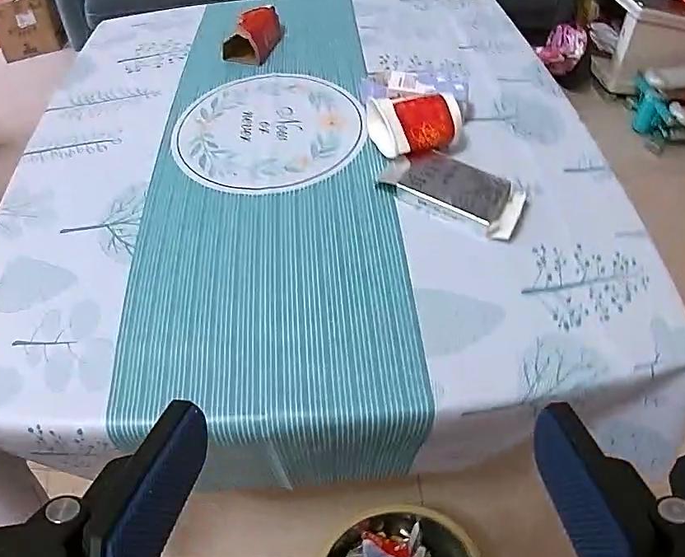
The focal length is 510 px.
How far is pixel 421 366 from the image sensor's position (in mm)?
357

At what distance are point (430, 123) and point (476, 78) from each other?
0.598 feet

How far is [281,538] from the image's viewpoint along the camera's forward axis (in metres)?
0.872

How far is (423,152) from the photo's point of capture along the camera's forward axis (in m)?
0.460

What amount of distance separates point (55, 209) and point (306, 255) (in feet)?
0.867

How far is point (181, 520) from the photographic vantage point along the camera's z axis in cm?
88.2

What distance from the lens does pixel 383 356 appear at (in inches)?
14.21

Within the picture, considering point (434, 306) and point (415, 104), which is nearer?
point (434, 306)

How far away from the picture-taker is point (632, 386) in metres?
0.356

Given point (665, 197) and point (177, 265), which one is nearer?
point (177, 265)

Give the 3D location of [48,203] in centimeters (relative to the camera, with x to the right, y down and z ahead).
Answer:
(-30.1, -7.4, 45.2)

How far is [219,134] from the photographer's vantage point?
0.508m

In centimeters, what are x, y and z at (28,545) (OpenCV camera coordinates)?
(-5.5, 4.6, 6.6)

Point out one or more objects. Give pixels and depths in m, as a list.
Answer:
- red paper cup (416, 124): 0.453 m
- grey wrapper (457, 189): 0.430 m
- pale packet (416, 82): 0.511 m
- red carton (255, 33): 0.569 m

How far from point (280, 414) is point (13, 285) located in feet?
0.904

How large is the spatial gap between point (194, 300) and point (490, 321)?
23.0cm

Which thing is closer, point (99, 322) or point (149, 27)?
point (99, 322)

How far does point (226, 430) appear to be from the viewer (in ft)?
1.090
